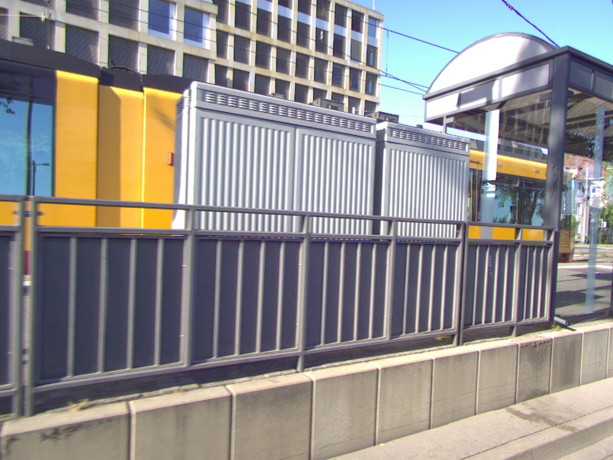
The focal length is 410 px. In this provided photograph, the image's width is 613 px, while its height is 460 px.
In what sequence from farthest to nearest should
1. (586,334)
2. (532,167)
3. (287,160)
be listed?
(532,167) → (586,334) → (287,160)

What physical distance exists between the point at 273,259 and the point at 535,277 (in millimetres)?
2682

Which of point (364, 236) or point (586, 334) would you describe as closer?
point (364, 236)

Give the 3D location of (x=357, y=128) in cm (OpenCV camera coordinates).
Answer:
(38, -72, 309)

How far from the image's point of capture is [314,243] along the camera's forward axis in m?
2.59

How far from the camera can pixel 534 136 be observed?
660cm

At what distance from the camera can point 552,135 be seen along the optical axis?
391 centimetres

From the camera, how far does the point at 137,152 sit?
6.41m

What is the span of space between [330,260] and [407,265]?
2.21ft

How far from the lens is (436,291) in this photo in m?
3.18

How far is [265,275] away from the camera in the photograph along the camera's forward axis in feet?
8.06

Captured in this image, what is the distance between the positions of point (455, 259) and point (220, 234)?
1.83 metres

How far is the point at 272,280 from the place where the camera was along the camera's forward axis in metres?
2.49

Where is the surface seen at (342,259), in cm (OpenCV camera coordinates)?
(23, 19, 271)

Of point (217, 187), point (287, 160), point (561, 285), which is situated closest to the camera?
point (217, 187)

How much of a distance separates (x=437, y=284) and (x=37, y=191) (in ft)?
17.9

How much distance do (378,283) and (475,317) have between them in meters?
1.10

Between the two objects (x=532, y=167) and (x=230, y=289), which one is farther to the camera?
(x=532, y=167)

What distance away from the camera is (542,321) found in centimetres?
390

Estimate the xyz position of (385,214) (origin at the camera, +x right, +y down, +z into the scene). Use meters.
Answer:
(0.62, -0.11, 3.28)

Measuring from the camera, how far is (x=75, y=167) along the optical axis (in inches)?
236

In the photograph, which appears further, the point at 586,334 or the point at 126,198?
the point at 126,198

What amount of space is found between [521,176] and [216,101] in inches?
427
